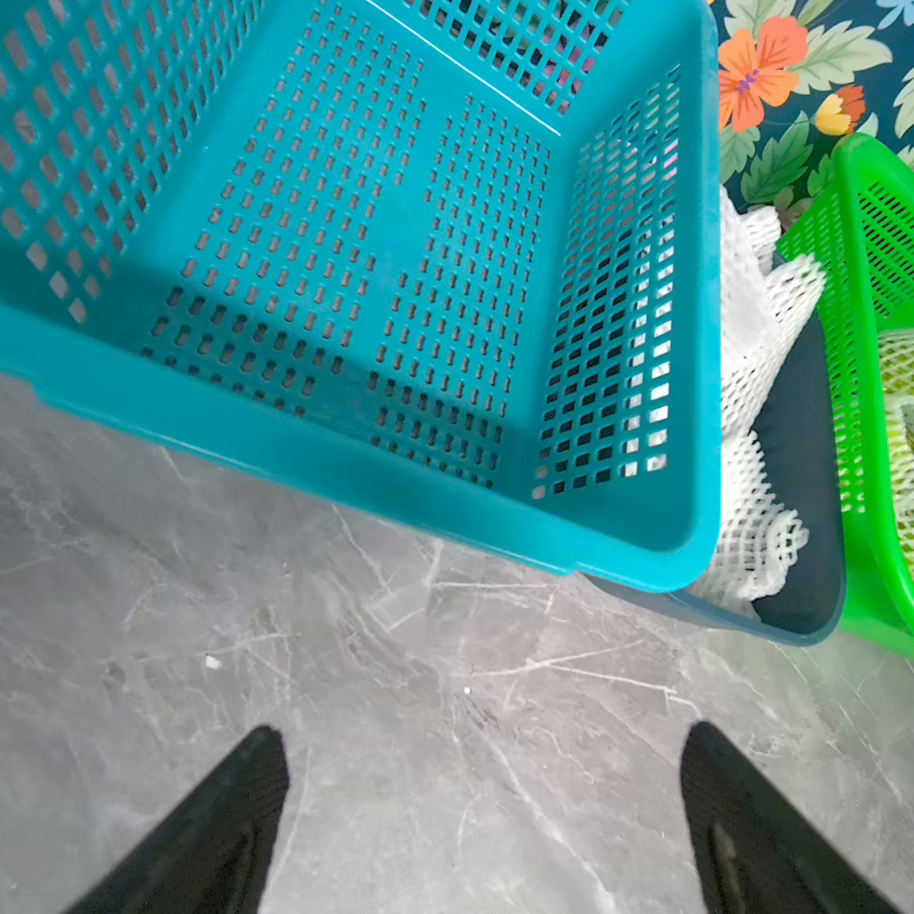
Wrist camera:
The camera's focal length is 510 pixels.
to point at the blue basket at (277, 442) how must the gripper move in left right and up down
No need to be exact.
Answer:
5cm to the left and 4cm up, roughly.
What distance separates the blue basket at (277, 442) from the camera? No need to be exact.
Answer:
12cm from the camera.
